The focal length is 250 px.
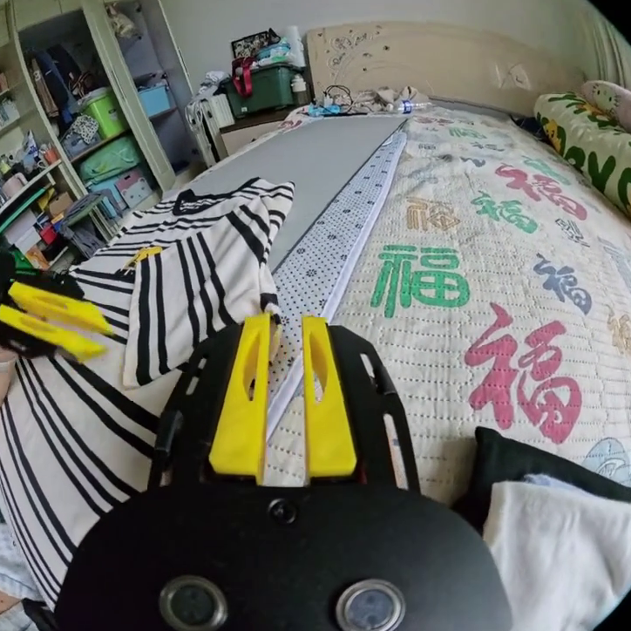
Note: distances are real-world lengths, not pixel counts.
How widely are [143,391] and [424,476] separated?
0.26 meters

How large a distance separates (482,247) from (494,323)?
0.13m

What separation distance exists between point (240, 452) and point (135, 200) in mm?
2922

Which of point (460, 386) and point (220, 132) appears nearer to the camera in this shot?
point (460, 386)

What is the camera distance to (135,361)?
22.1cm

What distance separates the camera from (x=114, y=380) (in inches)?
8.37

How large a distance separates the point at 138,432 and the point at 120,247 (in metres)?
0.49

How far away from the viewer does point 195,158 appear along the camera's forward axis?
2.49 metres

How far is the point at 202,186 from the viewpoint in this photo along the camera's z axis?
2.028 ft

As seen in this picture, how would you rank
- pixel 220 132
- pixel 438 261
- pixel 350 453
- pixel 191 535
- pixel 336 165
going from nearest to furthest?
1. pixel 191 535
2. pixel 350 453
3. pixel 438 261
4. pixel 336 165
5. pixel 220 132

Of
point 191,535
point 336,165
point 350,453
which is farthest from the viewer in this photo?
point 336,165

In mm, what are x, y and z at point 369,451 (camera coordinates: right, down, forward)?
(16, 38, 63)

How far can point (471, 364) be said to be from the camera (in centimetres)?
19.5

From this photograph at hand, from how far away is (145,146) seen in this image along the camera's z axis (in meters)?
1.68

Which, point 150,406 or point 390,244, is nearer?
point 150,406

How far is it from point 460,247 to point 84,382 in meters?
0.52

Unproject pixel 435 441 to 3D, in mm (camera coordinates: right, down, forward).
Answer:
(93, 93, 161)

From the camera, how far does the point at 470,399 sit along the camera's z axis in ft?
0.58

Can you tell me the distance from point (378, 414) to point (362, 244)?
0.28 metres

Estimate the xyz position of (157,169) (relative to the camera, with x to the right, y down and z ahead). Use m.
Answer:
(-1.558, -1.514, 1.910)

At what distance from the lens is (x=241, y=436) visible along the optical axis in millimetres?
63

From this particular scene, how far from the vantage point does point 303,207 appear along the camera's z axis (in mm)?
399

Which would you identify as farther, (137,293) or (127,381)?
(137,293)
